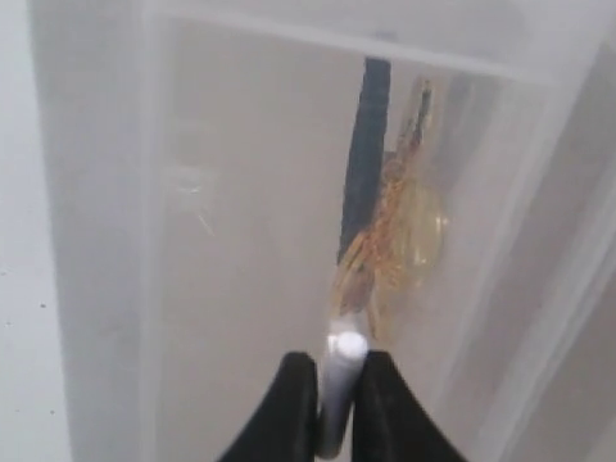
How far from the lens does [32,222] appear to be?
0.433 metres

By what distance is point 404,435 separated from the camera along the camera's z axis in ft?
0.280

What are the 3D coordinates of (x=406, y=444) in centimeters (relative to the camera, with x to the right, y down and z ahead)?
(1.3, 2.8, 8.3)

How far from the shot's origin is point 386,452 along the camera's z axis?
82mm

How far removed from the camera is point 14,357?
0.511m

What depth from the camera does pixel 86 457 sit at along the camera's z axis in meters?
0.568

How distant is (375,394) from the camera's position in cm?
9.8

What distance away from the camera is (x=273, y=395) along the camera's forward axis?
0.317ft

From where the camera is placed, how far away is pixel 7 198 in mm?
422

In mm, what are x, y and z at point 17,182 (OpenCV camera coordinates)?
(-184, -31, 414)

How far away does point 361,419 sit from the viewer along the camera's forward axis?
90mm
